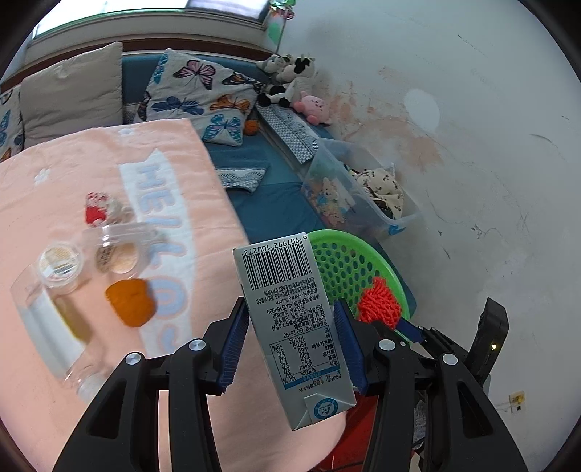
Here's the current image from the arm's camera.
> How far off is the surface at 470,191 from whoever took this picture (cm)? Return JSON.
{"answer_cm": 62.3}
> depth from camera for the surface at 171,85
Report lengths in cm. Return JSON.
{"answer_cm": 73.6}
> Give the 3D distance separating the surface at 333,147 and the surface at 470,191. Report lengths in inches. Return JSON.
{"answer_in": 23.3}
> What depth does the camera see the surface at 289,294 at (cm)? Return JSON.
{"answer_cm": 11.8}
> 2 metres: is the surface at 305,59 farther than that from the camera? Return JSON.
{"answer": false}
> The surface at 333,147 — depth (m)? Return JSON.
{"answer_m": 0.857}
